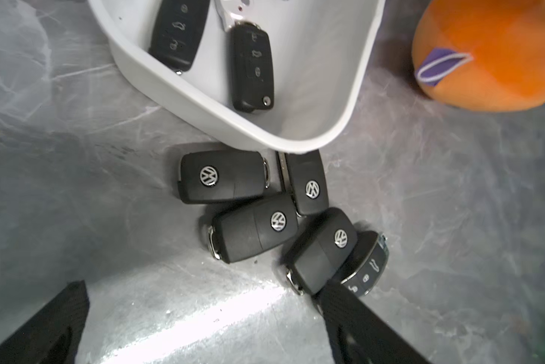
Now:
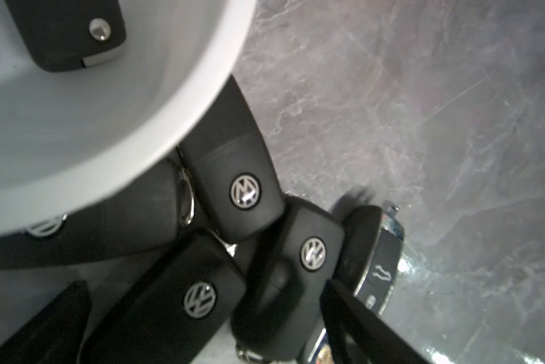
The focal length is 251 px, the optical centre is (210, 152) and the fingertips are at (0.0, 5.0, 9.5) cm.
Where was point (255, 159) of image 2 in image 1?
[319, 176]
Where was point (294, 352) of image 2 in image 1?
[316, 290]
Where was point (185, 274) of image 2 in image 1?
[275, 205]
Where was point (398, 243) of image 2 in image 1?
[384, 252]
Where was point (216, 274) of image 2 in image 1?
[288, 214]
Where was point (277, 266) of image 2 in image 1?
[320, 235]
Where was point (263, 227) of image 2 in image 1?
[316, 213]
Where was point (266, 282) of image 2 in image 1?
[312, 242]
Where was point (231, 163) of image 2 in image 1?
[309, 173]
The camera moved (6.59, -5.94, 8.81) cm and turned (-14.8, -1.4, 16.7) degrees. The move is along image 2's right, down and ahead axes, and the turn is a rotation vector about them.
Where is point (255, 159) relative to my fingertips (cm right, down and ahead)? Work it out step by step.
Match in image 1: (319, 176)
Lens distortion: small
Corrected for the turn = (319, 176) rotated by (14.8, 1.4, -16.7) degrees = (322, 77)
Shift in y = 77 - 159 = -82 px
Pixels from centre = 77 - 152 = -75 px
Depth = (focal length * move down - pixels from centre * move ahead) / shift = (251 * (-5.94) - (-75) * 8.81) / (-82) = (-1490.94 - (-660.75)) / (-82) = -830.19 / (-82) = 10.1 cm
Right of the camera = (x - centre x) * depth / focal length = (255 - 210) * 10.1 / 251 = 1.8 cm
Down from the camera = (y - centre y) * depth / focal length = (159 - 152) * 10.1 / 251 = 0.3 cm
From the fingertips = (right, down, depth) - fingertips = (1.8, 0.3, 10.1) - (0.0, 5.0, 9.5) = (1.8, -4.7, 0.6) cm
Between the fingers? no
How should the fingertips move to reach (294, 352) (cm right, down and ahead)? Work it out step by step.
Match in image 1: (316, 290)
Lens distortion: small
Corrected for the turn = (316, 290) rotated by (14.8, 1.4, -16.7) degrees = (338, 183)
Shift in y = 183 - 352 = -169 px
Pixels from centre = 183 - 152 = 31 px
Depth = (focal length * move down - pixels from centre * move ahead) / shift = (251 * (-5.94) - 31 * 8.81) / (-169) = (-1490.94 - 273.11) / (-169) = -1764.05 / (-169) = 10.4 cm
Right of the camera ≈ 3.6 cm
Down from the camera ≈ 7.8 cm
From the fingertips = (right, down, depth) - fingertips = (3.6, 7.8, 10.4) - (0.0, 5.0, 9.5) = (3.6, 2.8, 0.9) cm
Between the fingers? no
